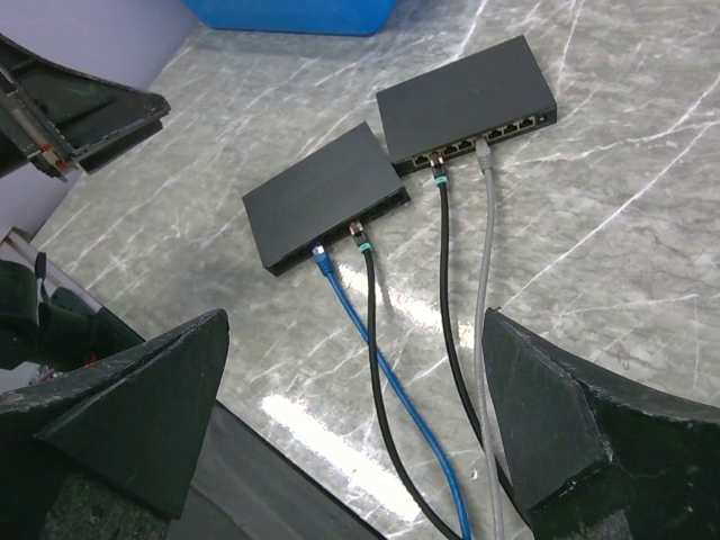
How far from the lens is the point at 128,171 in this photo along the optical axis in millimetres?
623

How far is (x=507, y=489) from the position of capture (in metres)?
0.309

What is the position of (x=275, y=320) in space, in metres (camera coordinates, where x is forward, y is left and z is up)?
(0.437, 0.092, -0.052)

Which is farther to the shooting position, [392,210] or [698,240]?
[392,210]

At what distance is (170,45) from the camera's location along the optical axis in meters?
0.740

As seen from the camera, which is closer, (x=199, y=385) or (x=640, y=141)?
(x=199, y=385)

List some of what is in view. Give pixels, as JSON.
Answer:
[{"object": "black cable", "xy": [374, 365]}, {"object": "grey cable", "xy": [484, 293]}]

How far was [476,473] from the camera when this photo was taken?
0.322 m

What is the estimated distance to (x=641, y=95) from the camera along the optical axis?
395mm

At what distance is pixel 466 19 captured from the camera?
20.02 inches

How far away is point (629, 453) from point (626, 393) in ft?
0.060

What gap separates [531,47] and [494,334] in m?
0.431

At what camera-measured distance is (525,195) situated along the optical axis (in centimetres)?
39.6

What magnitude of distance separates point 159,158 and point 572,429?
0.648 metres

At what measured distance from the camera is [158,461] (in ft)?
0.334

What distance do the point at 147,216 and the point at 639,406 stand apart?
0.603 meters

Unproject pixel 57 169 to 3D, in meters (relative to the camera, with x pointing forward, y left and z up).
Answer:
(0.312, 0.222, 0.070)

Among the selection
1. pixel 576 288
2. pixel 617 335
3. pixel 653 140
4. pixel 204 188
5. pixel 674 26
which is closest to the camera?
pixel 617 335
